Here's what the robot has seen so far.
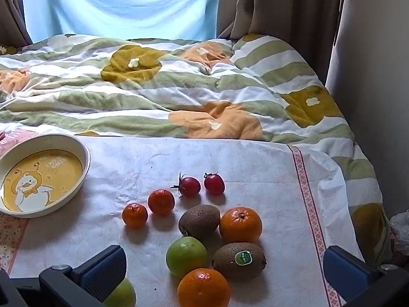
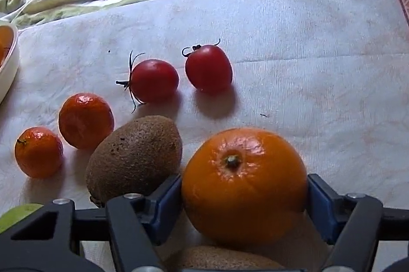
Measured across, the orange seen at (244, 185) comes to 0.049 metres.
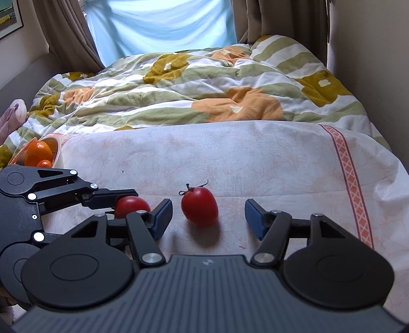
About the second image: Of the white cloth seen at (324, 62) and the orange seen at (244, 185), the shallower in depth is the orange.
